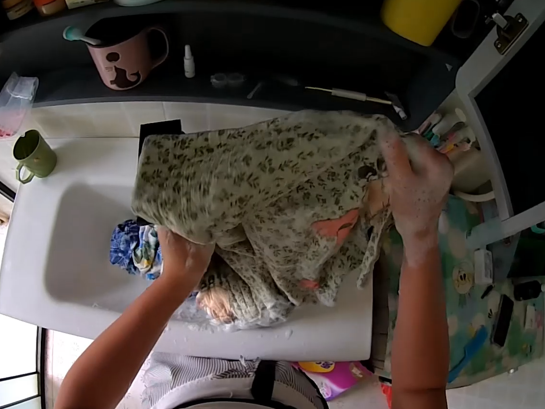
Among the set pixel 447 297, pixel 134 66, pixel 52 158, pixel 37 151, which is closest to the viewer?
pixel 134 66

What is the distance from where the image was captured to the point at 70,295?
0.53m

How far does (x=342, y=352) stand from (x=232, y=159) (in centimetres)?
50.7

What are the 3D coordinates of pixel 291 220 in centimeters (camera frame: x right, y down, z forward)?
(2.1, 1.7, 32.3)

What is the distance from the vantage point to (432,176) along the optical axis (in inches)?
9.08

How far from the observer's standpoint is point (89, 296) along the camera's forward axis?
21.69 inches

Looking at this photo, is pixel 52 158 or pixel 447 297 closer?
pixel 52 158

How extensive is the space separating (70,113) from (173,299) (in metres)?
0.53

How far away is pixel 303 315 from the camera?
57.1cm

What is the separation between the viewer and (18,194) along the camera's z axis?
21.34 inches

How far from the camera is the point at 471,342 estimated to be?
627mm

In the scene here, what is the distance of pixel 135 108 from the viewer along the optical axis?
0.55 meters

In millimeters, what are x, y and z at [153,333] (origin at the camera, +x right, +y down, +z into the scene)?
(-134, 145, 291)

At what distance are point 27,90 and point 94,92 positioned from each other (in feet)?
0.46

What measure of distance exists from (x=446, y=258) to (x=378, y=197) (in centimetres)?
57.8

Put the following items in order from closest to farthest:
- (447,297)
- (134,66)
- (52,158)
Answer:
(134,66)
(52,158)
(447,297)

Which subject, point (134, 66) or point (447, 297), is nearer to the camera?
point (134, 66)

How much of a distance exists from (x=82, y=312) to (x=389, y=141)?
0.66 meters

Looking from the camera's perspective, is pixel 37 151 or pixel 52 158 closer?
pixel 37 151

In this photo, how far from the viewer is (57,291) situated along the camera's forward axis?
1.672 ft

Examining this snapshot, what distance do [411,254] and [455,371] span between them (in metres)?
0.62

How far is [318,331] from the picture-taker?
56.5 centimetres

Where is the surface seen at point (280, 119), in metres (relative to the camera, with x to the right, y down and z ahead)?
(0.007, -0.074, 0.251)
